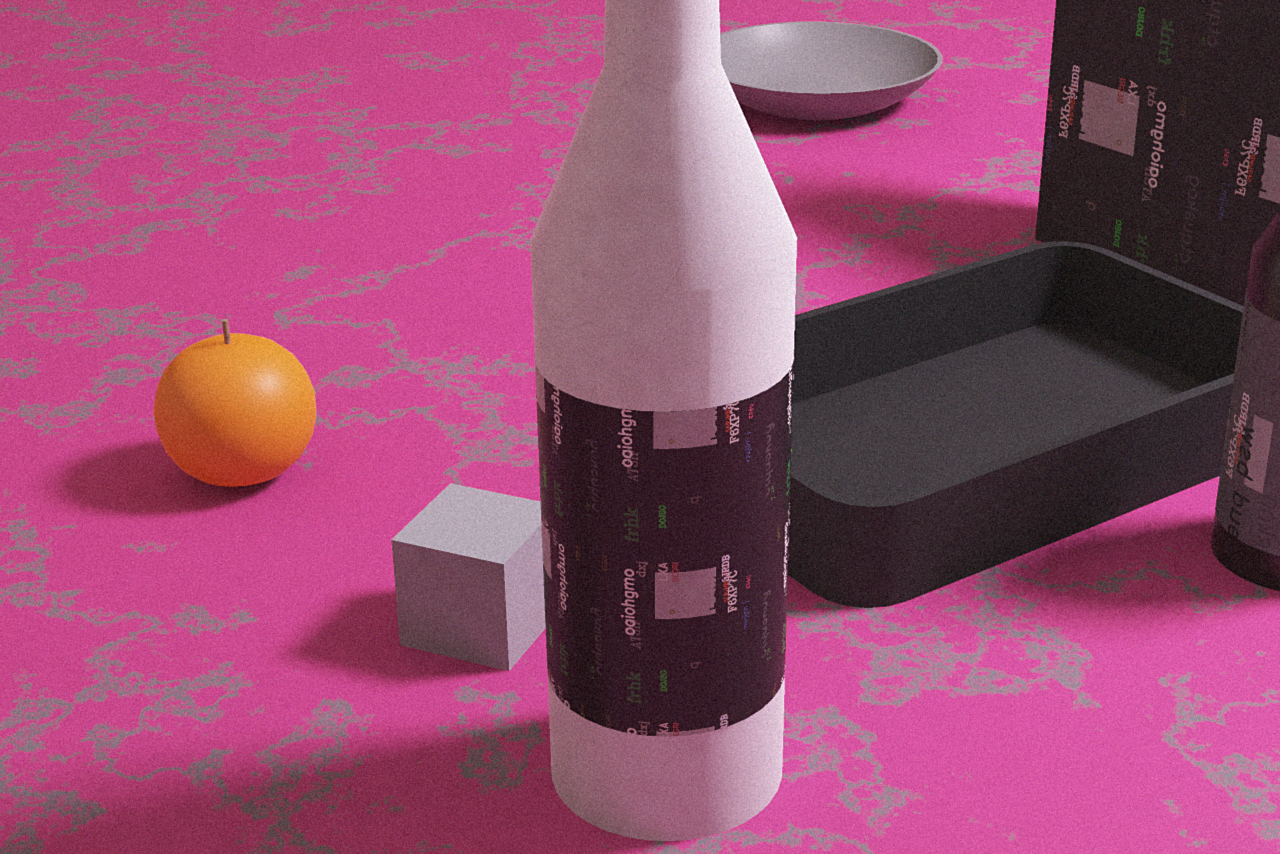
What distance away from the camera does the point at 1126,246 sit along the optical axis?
3.271ft

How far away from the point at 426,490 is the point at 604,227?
1.003 feet

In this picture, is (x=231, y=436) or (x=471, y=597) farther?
(x=231, y=436)

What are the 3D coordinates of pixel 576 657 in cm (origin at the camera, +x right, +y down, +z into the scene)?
(-1.9, 7.0, 58.7)

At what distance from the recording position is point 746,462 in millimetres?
552

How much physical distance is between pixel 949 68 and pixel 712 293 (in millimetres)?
853

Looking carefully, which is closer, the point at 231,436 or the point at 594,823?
the point at 594,823

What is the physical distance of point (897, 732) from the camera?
65.4cm

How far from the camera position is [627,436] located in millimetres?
541

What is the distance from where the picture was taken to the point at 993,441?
83.3cm

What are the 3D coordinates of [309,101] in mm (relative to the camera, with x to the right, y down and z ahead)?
(-218, -214, 1277)

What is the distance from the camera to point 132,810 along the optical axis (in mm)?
621

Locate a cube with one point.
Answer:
(471,577)

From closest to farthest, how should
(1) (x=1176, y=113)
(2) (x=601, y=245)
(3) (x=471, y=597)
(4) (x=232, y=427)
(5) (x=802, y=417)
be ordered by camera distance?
(2) (x=601, y=245) → (3) (x=471, y=597) → (4) (x=232, y=427) → (5) (x=802, y=417) → (1) (x=1176, y=113)

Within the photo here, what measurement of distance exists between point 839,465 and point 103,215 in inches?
19.53

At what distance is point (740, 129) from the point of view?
529 millimetres

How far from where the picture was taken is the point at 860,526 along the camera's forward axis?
0.707 metres

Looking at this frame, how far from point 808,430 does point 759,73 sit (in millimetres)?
510
